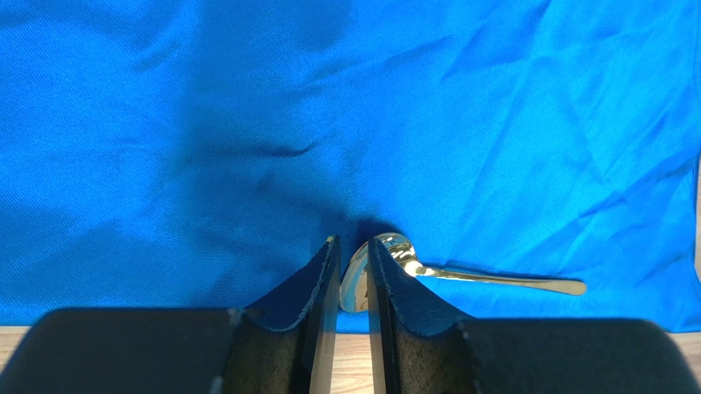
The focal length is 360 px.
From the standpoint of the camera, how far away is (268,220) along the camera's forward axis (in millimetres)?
149

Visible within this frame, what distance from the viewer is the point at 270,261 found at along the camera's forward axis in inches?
6.11

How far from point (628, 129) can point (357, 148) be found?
18.6 centimetres

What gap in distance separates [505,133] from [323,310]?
0.149m

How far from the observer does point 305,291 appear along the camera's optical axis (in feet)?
0.285

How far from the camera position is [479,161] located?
0.184 meters

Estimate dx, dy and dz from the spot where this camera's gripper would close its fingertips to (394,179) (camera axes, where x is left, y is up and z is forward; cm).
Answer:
(-1.9, 2.9, 1.8)

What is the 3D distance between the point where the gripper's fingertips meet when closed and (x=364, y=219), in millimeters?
22

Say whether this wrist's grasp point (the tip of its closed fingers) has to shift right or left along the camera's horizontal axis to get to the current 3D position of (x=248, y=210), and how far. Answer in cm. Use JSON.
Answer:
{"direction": "left", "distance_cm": 4.3}

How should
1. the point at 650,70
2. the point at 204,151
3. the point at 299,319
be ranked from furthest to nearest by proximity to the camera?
the point at 650,70 > the point at 204,151 > the point at 299,319

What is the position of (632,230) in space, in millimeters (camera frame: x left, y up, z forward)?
(-208, -23, 263)

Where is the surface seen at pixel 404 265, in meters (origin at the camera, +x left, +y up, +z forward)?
(-0.025, -0.033, 0.179)

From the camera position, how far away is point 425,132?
6.55 inches

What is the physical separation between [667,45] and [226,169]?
0.261 meters

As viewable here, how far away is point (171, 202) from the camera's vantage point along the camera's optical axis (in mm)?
132

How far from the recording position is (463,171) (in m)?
0.183

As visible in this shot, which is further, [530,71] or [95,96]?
[530,71]

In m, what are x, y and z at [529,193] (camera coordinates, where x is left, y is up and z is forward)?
(-0.102, 0.004, 0.207)

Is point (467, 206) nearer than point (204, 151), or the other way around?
point (204, 151)

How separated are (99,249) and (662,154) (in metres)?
0.333

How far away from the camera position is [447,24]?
0.153 m

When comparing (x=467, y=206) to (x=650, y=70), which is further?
(x=650, y=70)

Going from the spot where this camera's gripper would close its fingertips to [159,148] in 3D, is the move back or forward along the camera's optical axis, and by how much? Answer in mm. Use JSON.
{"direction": "back", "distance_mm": 25}

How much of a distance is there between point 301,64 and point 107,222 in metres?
0.091

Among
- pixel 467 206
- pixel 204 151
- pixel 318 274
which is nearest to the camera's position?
pixel 318 274

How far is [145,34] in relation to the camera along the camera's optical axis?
0.369 feet

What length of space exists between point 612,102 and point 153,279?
0.850 ft
